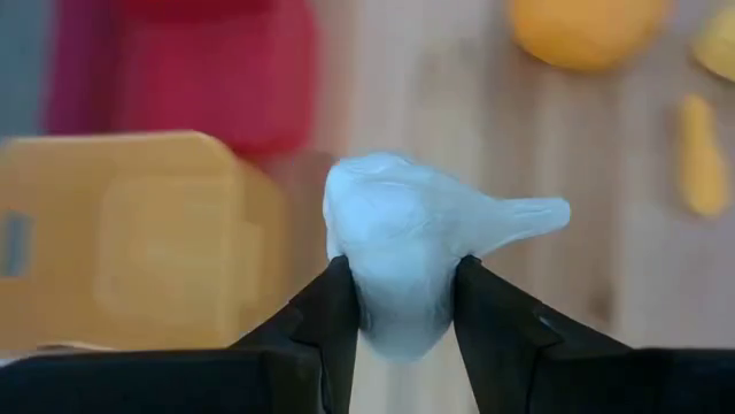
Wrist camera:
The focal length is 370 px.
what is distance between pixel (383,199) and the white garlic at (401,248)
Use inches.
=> About 0.5 inches.
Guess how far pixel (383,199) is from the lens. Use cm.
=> About 9.6 centimetres.
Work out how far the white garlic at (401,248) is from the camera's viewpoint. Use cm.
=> About 9.3 centimetres.
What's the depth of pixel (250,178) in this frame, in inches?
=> About 8.4 inches.
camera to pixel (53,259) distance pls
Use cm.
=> About 28.7 centimetres.
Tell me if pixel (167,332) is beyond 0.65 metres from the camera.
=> No.
